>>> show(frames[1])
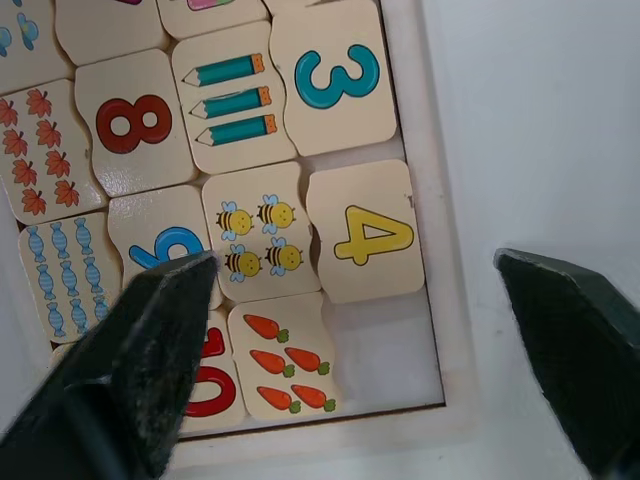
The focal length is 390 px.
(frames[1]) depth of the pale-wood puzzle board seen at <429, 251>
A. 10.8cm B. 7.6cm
A. 10.8cm
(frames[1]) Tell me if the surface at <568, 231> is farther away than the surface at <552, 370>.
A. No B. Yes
B. Yes
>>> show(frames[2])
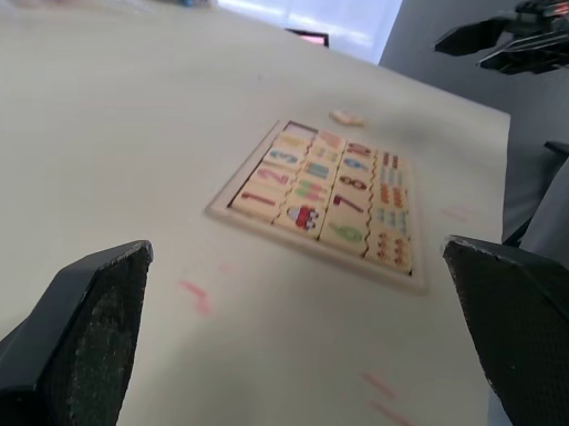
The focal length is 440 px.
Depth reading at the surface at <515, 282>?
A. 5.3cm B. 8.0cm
B. 8.0cm
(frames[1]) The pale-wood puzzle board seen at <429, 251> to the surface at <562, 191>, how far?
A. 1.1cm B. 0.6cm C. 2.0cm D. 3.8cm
D. 3.8cm
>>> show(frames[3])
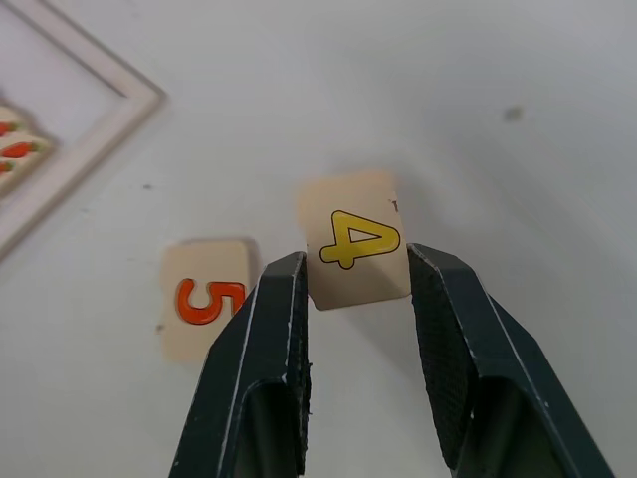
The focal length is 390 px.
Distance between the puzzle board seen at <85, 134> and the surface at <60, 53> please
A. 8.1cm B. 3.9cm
B. 3.9cm
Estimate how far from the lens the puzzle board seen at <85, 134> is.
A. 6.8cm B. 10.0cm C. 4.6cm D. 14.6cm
D. 14.6cm
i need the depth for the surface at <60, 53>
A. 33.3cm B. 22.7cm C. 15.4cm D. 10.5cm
C. 15.4cm
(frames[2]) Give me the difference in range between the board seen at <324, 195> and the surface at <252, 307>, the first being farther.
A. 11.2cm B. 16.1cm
A. 11.2cm
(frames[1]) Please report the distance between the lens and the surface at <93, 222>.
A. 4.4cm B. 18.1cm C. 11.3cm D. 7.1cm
C. 11.3cm
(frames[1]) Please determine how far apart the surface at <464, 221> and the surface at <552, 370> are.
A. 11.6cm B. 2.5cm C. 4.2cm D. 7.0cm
C. 4.2cm
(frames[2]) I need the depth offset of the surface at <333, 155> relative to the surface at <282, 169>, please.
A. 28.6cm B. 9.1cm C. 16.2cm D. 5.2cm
D. 5.2cm
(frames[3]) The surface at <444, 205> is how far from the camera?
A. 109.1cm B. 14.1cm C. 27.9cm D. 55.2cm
B. 14.1cm
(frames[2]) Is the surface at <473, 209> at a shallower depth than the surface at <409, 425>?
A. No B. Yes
A. No
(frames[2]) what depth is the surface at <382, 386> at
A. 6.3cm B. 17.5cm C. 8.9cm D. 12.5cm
B. 17.5cm
